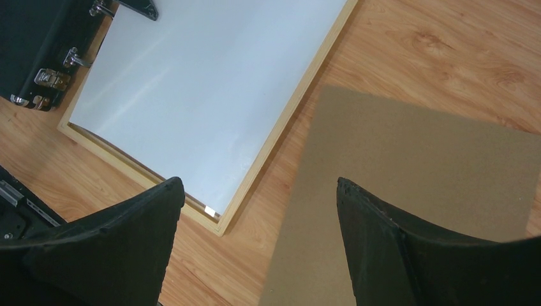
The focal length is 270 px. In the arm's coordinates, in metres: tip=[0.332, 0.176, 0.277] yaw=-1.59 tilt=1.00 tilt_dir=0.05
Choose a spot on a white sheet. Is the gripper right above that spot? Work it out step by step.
White sheet: pixel (196, 73)
Where the gripper would land: (287, 183)
Gap right in the picture ≈ -0.144 m
Gap up in the picture ≈ 0.178 m
Picture right, in the arm's axes = (cos(yaw), sin(yaw)) = (cos(-1.59), sin(-1.59)) = (-0.019, -1.000)
Picture up, in the arm's axes = (-sin(yaw), cos(yaw)) = (1.000, -0.019)
Move = gap right · picture right + gap up · picture up = -0.144 · (-0.019, -1.000) + 0.178 · (1.000, -0.019) = (0.181, 0.141) m
Target = tip + move = (0.332, 0.176) + (0.181, 0.141) = (0.513, 0.317) m
Length of the move = √(0.181² + 0.141²) = 0.229 m
Lined up (within 0.02 m)? 0.229 ≥ 0.02, so no
